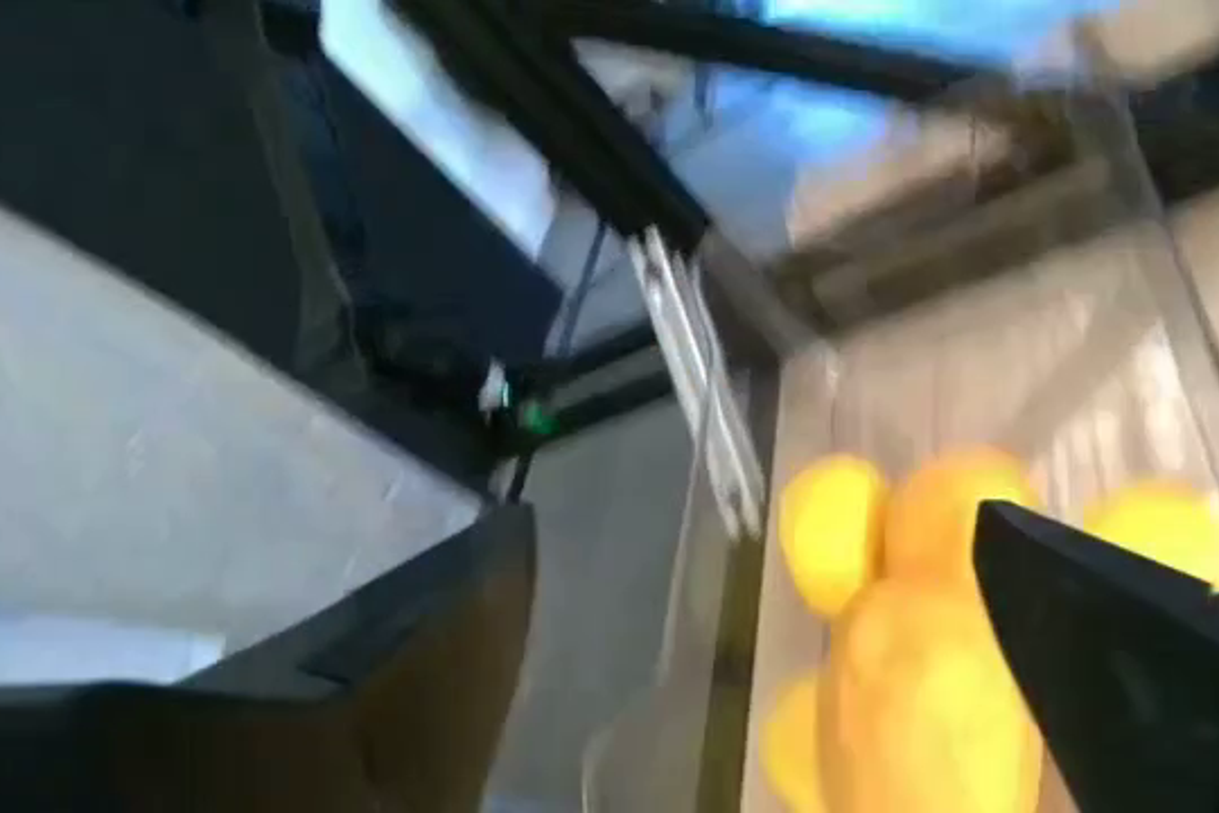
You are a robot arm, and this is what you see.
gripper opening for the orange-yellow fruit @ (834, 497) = 3.9 cm
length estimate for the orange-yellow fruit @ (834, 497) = 6.0 cm
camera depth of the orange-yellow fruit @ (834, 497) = 27.8 cm
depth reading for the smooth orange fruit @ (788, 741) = 24.3 cm
